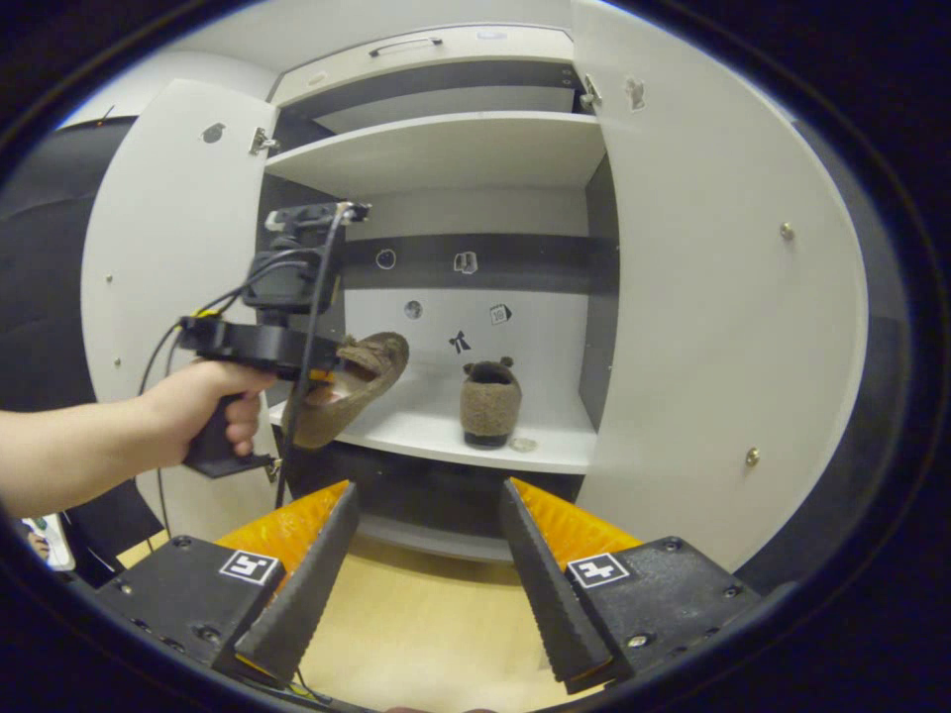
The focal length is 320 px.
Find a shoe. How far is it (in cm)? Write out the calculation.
Position in the image: (491, 387)
Edge pixels: (461, 401), (520, 401)
Apparent size = 520 − 461 = 59 px
Real size ≈ 6.8 cm
Distance from the camera = focal length × real size ÷ apparent size = 320 × 6.8 ÷ 59 = 36.9 cm
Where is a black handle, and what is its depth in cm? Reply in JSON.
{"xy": [210, 457], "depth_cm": 16.2}
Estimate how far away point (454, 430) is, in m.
0.399
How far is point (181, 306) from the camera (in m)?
0.287
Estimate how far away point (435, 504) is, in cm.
50.4
